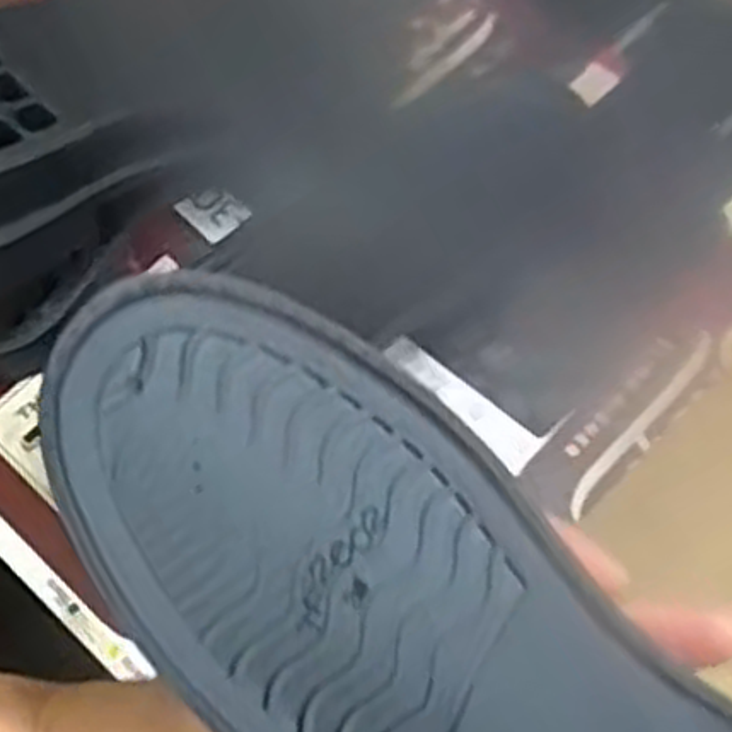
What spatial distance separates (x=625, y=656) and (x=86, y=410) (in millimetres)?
128

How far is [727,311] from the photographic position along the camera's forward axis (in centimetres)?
49.2

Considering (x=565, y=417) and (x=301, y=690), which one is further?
(x=565, y=417)

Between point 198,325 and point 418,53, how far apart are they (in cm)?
32.4

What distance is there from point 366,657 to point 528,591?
3.9 centimetres

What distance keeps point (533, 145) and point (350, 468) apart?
0.999ft

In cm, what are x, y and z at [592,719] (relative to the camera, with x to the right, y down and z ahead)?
(5.0, 7.8, 25.5)

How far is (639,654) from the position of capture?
0.258m

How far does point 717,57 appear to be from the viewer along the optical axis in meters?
0.602

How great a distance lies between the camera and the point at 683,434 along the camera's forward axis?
0.463 m

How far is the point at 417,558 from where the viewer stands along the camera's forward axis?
255 mm

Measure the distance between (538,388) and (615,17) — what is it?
0.228m

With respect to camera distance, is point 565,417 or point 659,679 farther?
point 565,417

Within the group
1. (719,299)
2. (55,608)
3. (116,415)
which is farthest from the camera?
(719,299)

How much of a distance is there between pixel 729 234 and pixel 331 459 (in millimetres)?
306

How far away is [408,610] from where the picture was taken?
253 millimetres

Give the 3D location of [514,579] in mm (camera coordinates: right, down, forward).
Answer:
(33, 47, 259)

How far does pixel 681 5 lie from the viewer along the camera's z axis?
1.967 feet

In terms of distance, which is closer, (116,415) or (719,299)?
(116,415)

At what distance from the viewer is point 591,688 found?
10.09 inches

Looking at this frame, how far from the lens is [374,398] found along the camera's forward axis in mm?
256

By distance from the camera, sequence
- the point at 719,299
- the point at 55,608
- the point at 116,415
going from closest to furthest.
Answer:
the point at 116,415, the point at 55,608, the point at 719,299

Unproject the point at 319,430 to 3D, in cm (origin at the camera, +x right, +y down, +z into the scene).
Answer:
(-1.0, 1.4, 25.3)
